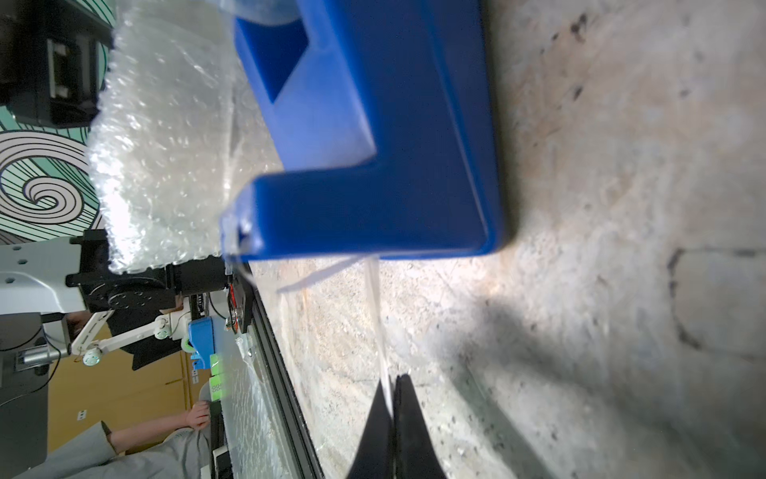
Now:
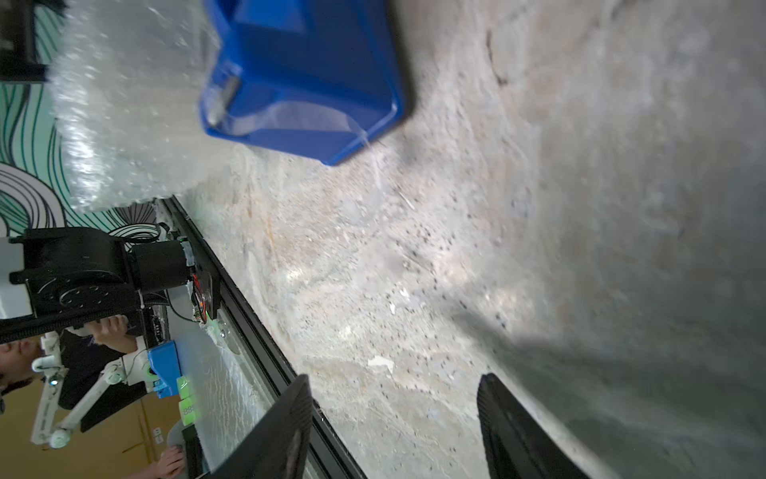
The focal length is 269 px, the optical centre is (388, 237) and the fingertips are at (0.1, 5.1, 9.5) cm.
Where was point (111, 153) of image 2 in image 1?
[147, 221]
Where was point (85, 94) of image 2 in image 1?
[121, 166]
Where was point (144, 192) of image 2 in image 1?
[180, 256]
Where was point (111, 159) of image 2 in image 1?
[147, 227]
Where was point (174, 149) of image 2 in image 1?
[213, 212]
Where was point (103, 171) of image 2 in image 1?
[139, 237]
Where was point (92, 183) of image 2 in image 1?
[127, 247]
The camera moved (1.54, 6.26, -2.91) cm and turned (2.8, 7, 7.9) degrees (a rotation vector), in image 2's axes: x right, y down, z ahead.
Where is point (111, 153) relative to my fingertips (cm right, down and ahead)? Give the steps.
Match in image 1: (147, 221)
Lens distortion: small
Without the rotation = (147, 221) rotated by (-2.8, -7, -7.9) degrees = (81, 273)
Parallax in y = 273 − 153 = 120 px
Pixels from centre = 273 − 237 = 36 px
Depth = (focal length × move down − pixels from centre × move ahead) / parallax = (269 × 6.26 − 36 × (-2.91)) / 120 = (1683.94 − (-104.76)) / 120 = 1788.7 / 120 = 14.9 cm
Right of the camera ≈ -15.4 cm
Down from the camera ≈ -4.3 cm
From the fingertips = (right, down, depth) − fingertips = (-15.4, -4.3, 14.9) − (0.1, 5.1, 9.5) = (-15.5, -9.4, 5.4) cm
Between the fingers? no
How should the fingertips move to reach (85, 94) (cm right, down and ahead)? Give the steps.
Match in image 1: (121, 166)
Lens distortion: small
Without the rotation = (121, 166) rotated by (-2.8, -7, -7.9) degrees = (42, 215)
Parallax in y = 215 − 94 = 121 px
Pixels from centre = 215 − 237 = -22 px
Depth = (focal length × move down − pixels from centre × move ahead) / parallax = (269 × 6.26 − (-22) × (-2.91)) / 121 = (1683.94 − 64.02) / 121 = 1619.92 / 121 = 13.4 cm
Right of the camera ≈ -15.2 cm
Down from the camera ≈ -6.7 cm
From the fingertips = (right, down, depth) − fingertips = (-15.2, -6.7, 13.4) − (0.1, 5.1, 9.5) = (-15.3, -11.8, 3.9) cm
Between the fingers? no
